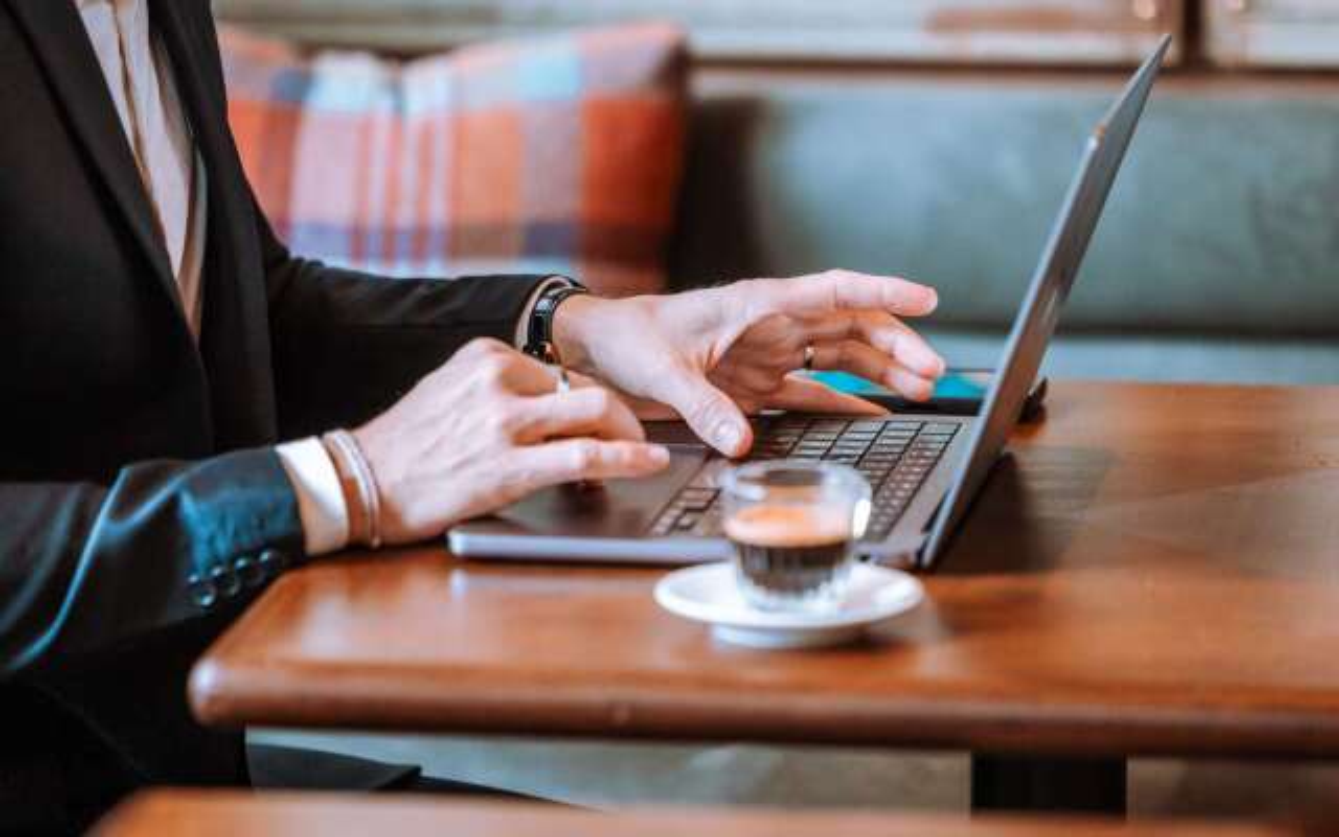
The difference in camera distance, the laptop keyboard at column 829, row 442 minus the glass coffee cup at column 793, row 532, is 0.32 m.
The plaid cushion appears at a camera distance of 2.88 m.
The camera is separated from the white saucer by 1.38 m.
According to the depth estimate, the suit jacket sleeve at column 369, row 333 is 1.92 m from the camera.
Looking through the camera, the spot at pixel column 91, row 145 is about 1.68 m away.
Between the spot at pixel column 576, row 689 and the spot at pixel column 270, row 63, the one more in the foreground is the spot at pixel column 576, row 689.
